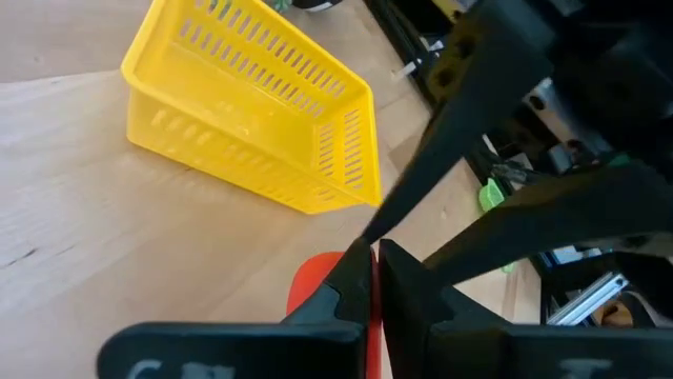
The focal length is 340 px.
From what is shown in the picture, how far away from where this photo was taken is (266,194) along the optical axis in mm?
224

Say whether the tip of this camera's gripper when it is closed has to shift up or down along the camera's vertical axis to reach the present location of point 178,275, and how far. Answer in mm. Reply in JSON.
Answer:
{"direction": "down", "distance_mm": 23}

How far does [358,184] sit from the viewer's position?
0.236 metres

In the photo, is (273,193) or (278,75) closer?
(273,193)

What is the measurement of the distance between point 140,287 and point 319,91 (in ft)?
0.609

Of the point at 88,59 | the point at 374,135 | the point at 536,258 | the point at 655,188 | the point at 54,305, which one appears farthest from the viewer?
the point at 536,258

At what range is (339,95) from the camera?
0.276 m

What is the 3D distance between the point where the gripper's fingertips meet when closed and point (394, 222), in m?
0.024

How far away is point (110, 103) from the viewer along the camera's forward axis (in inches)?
7.36

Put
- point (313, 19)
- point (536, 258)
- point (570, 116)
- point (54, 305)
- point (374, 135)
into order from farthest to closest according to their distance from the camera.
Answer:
point (536, 258)
point (313, 19)
point (374, 135)
point (54, 305)
point (570, 116)

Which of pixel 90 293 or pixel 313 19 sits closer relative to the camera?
pixel 90 293

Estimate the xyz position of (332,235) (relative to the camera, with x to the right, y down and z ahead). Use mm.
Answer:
(-5, 33, 267)

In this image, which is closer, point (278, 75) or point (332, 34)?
point (278, 75)

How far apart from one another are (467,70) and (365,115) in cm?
16.1

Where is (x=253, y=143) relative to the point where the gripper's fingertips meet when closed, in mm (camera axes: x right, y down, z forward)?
(-53, -44, 60)

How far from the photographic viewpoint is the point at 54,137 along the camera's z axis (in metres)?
0.161

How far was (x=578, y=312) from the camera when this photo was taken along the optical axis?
496 millimetres

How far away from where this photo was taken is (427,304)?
0.213ft

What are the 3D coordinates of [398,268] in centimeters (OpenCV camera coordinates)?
(1.4, 1.8, 8.2)

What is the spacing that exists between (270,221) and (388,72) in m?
0.331

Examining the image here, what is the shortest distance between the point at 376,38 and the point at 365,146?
1.037 ft

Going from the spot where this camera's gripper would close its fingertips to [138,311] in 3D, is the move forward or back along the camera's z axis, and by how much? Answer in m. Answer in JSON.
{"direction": "forward", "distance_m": 0.047}

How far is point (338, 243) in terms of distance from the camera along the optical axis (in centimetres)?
26.7

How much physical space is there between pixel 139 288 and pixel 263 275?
0.227 ft

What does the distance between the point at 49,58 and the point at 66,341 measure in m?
0.141

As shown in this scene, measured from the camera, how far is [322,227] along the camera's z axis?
0.261m

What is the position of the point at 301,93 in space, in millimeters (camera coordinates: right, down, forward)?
(-31, -80, 272)
